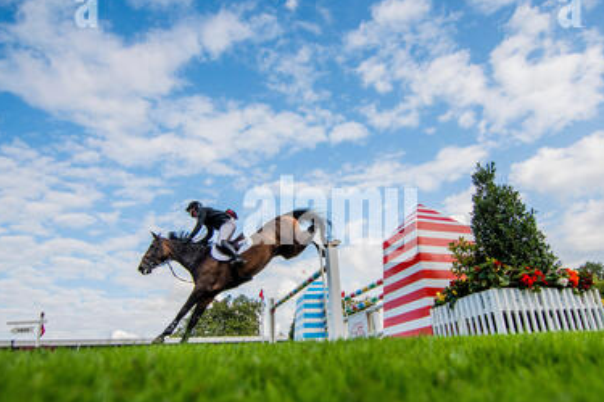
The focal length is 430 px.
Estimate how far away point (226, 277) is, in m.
4.738
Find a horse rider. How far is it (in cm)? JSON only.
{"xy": [215, 224], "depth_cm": 488.4}
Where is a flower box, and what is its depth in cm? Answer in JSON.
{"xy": [521, 312], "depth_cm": 437.1}
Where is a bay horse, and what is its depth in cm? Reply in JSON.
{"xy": [227, 272], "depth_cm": 474.2}
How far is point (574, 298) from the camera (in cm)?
443.4
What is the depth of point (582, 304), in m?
4.432
